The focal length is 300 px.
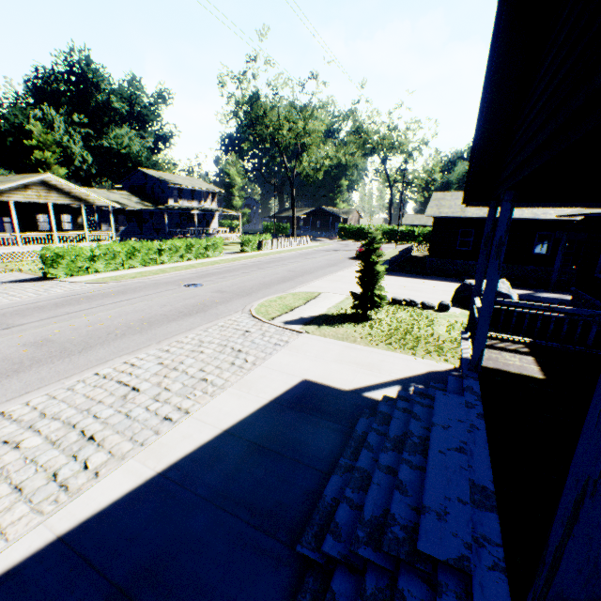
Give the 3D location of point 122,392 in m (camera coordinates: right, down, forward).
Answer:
(-3.96, 2.04, 6.69)

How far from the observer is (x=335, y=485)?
4.27 m

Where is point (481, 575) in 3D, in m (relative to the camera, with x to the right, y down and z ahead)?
(1.52, 2.31, 2.53)

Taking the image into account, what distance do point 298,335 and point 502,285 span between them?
36.1ft

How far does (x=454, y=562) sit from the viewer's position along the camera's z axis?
2611mm

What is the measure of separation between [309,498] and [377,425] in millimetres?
1627

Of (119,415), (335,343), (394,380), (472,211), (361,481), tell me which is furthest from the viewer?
(472,211)

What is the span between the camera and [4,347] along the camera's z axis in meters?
8.77

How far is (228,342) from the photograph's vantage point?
954 cm

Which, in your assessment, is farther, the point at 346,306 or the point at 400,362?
the point at 346,306

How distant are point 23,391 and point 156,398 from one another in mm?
3020

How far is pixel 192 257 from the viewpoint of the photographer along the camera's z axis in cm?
2594

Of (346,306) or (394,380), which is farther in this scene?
(346,306)

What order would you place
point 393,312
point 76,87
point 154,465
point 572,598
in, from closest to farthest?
point 572,598 → point 154,465 → point 393,312 → point 76,87

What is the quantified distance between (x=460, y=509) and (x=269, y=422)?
12.1ft

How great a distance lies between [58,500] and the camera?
422 cm

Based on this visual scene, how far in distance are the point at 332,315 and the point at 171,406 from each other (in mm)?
7616

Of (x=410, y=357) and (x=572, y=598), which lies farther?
(x=410, y=357)

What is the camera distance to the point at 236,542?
12.3 ft

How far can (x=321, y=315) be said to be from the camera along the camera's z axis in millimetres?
12469

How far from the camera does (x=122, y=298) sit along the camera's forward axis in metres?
14.3

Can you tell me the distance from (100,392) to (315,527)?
550cm

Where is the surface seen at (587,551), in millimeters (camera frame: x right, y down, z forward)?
(1274, 1115, 1334)
